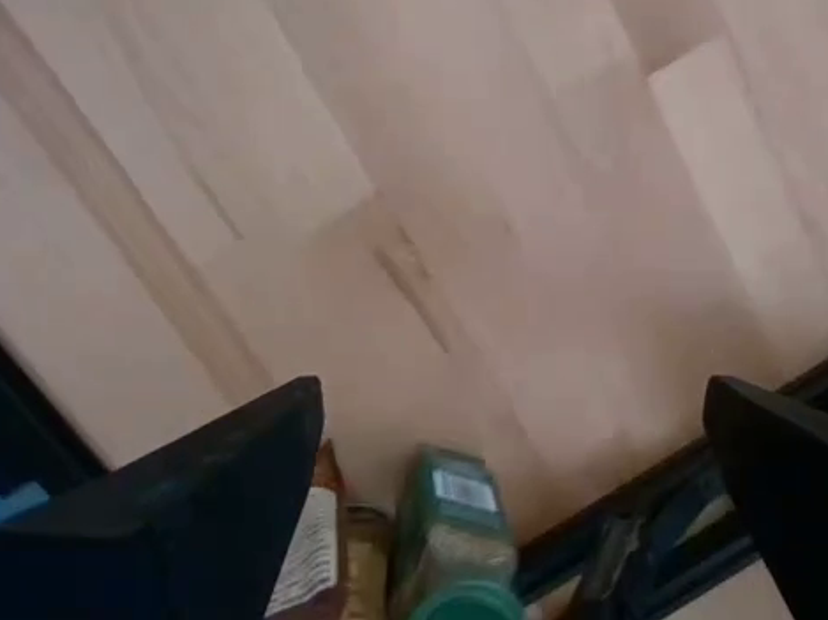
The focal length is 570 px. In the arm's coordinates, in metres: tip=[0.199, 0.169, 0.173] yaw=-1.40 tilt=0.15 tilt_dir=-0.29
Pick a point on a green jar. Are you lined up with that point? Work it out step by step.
Green jar: pixel (449, 550)
Spot straight below the gripper: (461, 262)
Gap right in the image ~ -0.009 m
Gap up in the image ~ -0.101 m
Image right, in the arm's axes = (cos(yaw), sin(yaw)) = (cos(-1.40), sin(-1.40)) = (0.170, -0.985)
Image up, in the arm's axes = (-sin(yaw), cos(yaw)) = (0.985, 0.170)
Move = gap right * image right + gap up * image up = -0.009 * (0.170, -0.985) + (-0.101) * (0.985, 0.170) = (-0.101, -0.008) m
Target = tip + move = (0.199, 0.169) + (-0.101, -0.008) = (0.098, 0.161) m
Length of the move = sqrt((-0.101)**2 + (-0.008)**2) = 0.101 m
Lined up (within 0.02 m)? 0.101 >= 0.02, so no
